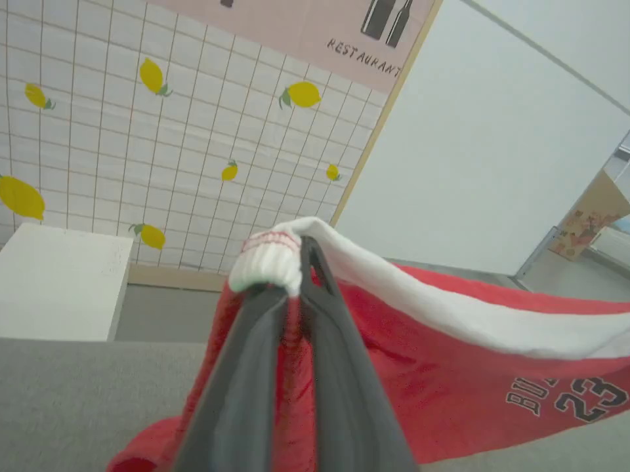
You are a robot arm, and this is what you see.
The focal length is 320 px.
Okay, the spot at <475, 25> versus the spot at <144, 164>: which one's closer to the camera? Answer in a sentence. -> The spot at <144, 164> is nearer the lens.
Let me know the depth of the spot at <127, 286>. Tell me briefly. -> 0.752 m, roughly.
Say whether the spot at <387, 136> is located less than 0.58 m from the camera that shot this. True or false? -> false
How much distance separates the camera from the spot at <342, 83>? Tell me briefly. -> Approximately 0.655 m.
